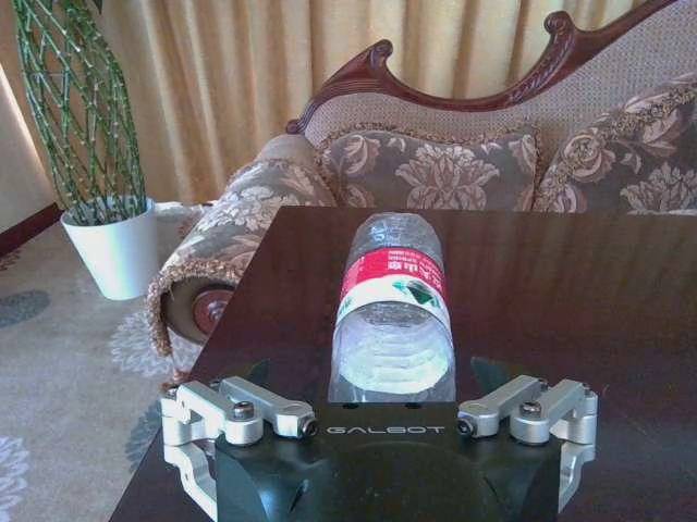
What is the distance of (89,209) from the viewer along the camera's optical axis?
62.54 inches

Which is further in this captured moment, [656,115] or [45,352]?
[45,352]

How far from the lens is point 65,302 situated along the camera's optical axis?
171.5cm

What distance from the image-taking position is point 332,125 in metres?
1.45

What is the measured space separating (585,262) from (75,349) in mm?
1638

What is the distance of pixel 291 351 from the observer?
0.908 feet

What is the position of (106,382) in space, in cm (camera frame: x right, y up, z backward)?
(-77.5, -36.9, -135.2)

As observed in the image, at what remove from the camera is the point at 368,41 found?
1889mm

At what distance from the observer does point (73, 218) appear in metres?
1.59

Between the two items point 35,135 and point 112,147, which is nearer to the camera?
point 112,147

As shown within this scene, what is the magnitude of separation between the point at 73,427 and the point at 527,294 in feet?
4.42

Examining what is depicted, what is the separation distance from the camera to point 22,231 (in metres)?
2.15

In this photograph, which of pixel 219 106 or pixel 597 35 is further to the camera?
pixel 219 106

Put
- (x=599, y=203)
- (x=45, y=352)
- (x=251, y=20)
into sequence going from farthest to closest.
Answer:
(x=251, y=20) → (x=45, y=352) → (x=599, y=203)

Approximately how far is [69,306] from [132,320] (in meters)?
0.32

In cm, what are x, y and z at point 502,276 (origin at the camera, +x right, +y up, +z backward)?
(12.1, -0.8, -34.0)

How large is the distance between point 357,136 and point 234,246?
2.162ft

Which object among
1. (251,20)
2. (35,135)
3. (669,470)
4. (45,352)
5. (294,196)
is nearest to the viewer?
(669,470)

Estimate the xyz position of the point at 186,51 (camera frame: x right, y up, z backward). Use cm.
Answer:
(-74.0, 97.2, -192.7)

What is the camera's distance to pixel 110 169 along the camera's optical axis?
1625 millimetres

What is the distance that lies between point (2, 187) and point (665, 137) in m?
2.71

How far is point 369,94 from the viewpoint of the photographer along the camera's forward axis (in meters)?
1.46

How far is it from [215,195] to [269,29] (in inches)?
34.36
